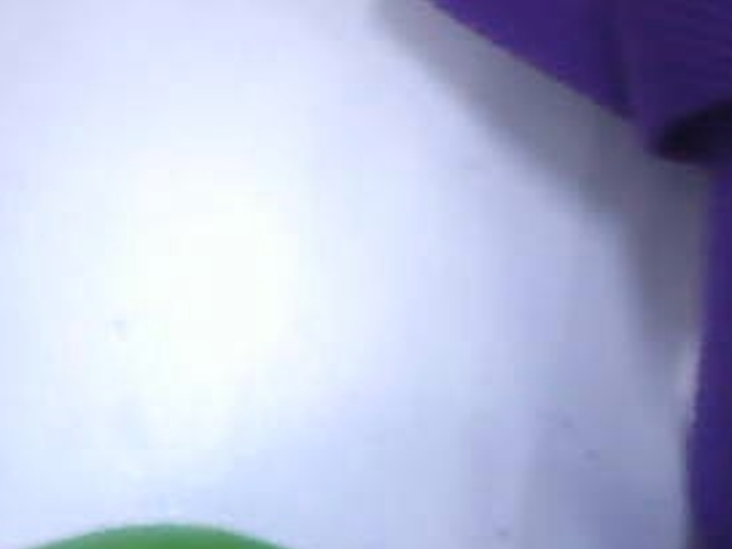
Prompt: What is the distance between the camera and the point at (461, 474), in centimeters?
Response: approx. 17.4 cm

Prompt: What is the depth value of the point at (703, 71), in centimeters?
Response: approx. 14.1 cm

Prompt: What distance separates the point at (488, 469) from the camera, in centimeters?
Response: approx. 17.4 cm

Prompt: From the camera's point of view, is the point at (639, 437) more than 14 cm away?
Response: yes

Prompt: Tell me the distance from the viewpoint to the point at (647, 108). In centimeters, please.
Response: approx. 15.1 cm

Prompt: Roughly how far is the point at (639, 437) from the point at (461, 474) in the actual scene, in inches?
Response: approx. 1.0 in

